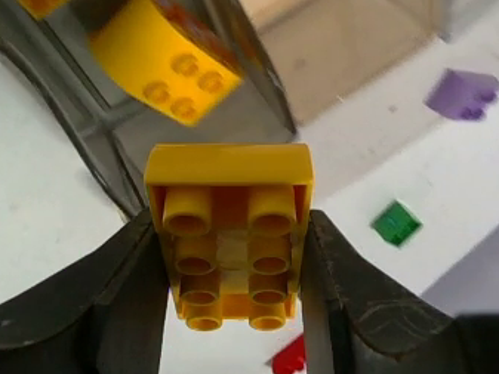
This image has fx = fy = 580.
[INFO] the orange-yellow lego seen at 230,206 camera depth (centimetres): 13
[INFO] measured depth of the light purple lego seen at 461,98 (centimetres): 42
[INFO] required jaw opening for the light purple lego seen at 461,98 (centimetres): 4
